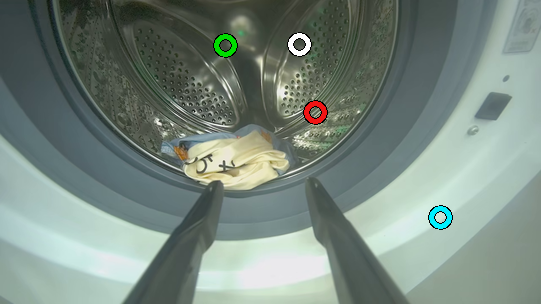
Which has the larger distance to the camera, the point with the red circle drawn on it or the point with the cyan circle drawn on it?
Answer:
the point with the red circle drawn on it
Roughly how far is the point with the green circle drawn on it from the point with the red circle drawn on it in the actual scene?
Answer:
24.5 cm
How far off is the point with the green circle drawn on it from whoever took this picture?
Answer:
42.9 cm
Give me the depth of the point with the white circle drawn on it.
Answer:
43.0 cm
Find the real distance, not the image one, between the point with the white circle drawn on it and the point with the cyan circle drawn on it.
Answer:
38.2 cm
